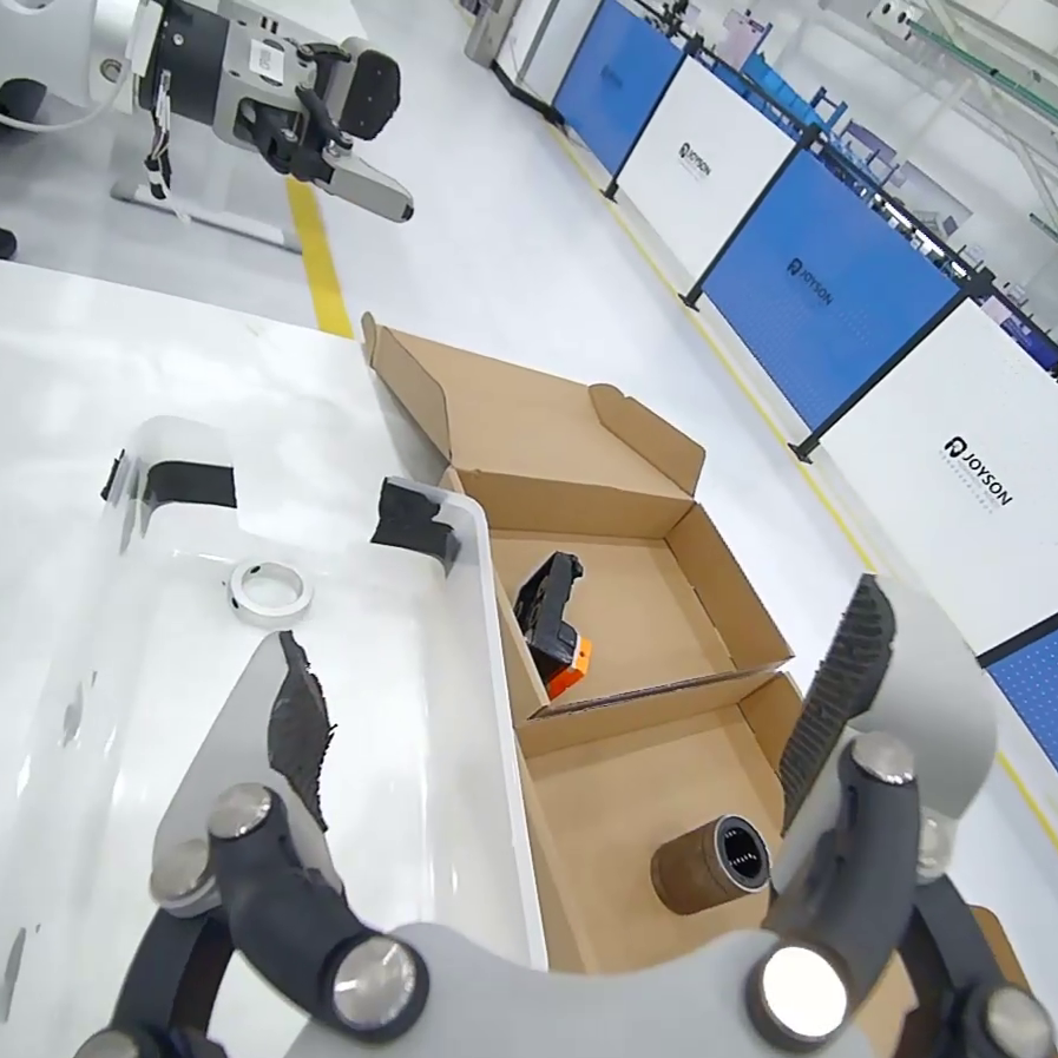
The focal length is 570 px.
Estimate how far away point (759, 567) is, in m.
2.08
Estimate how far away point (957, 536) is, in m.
2.60
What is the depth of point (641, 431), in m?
0.72
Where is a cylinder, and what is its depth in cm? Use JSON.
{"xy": [710, 860], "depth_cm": 36.6}
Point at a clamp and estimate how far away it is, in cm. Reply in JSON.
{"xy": [554, 621], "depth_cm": 41.6}
